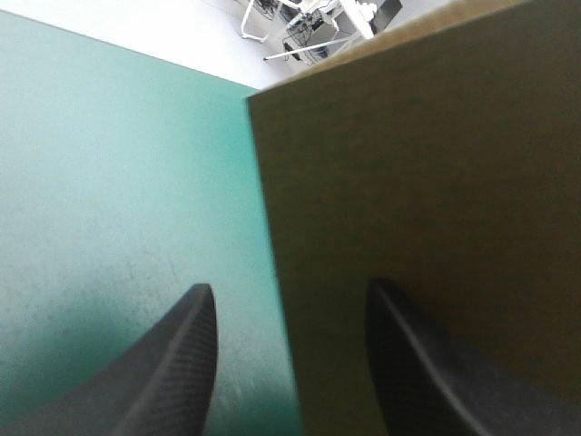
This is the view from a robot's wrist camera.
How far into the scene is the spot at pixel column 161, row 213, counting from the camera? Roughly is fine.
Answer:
roughly 468 millimetres
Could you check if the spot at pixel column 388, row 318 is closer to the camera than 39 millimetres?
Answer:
nope
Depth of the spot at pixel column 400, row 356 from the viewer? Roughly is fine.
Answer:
roughly 90 millimetres
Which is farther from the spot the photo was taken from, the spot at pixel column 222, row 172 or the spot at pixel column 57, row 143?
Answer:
the spot at pixel column 222, row 172
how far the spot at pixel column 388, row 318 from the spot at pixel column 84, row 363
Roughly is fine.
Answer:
roughly 303 millimetres
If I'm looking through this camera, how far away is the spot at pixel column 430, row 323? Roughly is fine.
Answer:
roughly 92 millimetres
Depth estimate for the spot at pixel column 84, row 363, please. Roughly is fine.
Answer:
roughly 330 millimetres
